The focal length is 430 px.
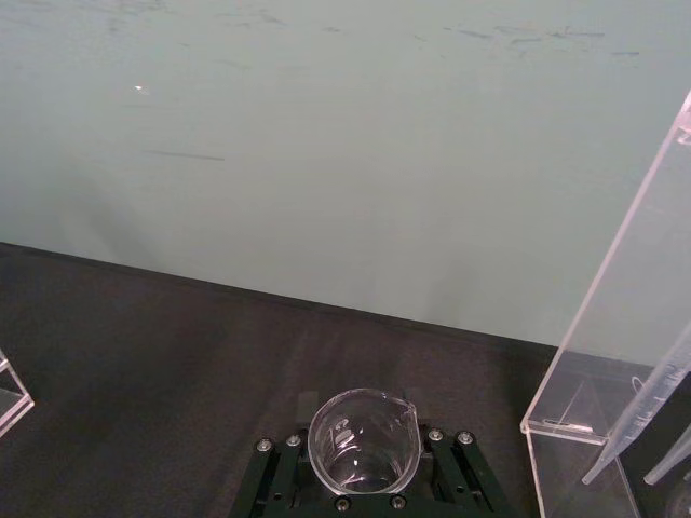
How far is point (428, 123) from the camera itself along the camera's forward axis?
49.6 centimetres

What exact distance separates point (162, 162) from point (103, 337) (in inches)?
16.10

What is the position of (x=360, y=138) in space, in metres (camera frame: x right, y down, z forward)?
(0.020, -0.151, 0.529)

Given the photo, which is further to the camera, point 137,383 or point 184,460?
point 137,383

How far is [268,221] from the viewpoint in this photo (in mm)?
645

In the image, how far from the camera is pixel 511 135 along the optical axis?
1.573 ft

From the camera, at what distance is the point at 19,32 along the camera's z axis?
21.92 inches

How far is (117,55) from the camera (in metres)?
0.54

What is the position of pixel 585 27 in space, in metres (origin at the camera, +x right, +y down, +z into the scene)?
(0.232, -0.223, 0.404)

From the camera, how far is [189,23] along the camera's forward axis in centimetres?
49.7

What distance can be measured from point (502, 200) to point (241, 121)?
350mm

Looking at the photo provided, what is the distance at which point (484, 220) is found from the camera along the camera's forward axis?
55.3cm

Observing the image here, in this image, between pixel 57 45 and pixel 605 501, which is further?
pixel 57 45

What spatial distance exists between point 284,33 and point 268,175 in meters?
0.18

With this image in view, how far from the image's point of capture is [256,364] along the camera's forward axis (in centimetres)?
27.1

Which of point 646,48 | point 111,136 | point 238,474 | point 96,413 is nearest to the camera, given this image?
point 238,474

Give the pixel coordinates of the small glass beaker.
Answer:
(363, 447)
